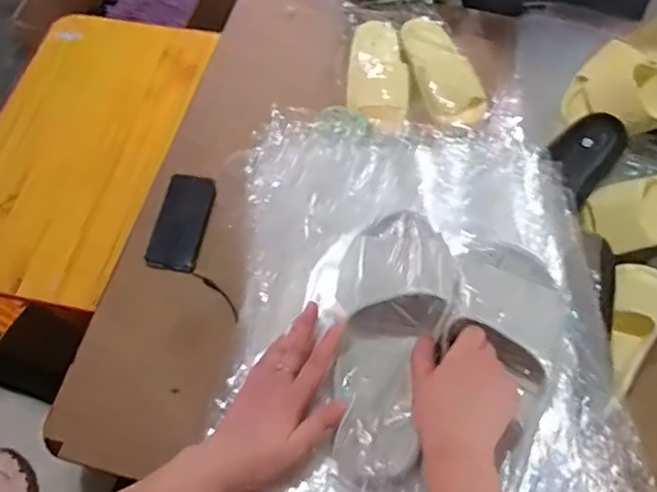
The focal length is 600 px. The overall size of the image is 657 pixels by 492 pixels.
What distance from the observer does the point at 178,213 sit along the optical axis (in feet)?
3.12

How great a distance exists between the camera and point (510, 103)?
1.06 meters

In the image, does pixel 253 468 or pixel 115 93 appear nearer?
pixel 253 468

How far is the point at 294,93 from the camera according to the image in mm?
1300

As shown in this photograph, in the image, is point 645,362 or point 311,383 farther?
point 645,362

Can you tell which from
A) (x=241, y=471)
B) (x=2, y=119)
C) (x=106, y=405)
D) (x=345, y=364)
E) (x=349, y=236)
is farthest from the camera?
(x=2, y=119)

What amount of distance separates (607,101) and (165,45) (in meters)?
0.81

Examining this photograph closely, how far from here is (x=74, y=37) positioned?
1.17 meters

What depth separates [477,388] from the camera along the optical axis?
1.672ft

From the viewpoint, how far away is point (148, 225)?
0.98 metres

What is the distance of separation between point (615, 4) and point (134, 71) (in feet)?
3.13

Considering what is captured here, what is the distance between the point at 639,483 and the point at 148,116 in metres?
0.95

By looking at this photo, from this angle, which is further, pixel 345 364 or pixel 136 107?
pixel 136 107

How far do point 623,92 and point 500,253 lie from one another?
52.7 cm

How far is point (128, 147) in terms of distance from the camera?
1.06 metres

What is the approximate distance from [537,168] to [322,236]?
10.14 inches

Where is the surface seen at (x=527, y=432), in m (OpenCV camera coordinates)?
(0.181, 0.169, 0.542)

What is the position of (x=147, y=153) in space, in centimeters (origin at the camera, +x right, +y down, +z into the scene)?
(-32.1, -16.3, 105.8)

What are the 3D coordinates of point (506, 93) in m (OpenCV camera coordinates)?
(0.321, -0.277, 1.081)

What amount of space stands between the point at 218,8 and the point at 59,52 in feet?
1.61

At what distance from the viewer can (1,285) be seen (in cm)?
92.8

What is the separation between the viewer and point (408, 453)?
53.0 cm

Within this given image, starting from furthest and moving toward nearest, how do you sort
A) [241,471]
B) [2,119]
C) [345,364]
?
[2,119], [345,364], [241,471]
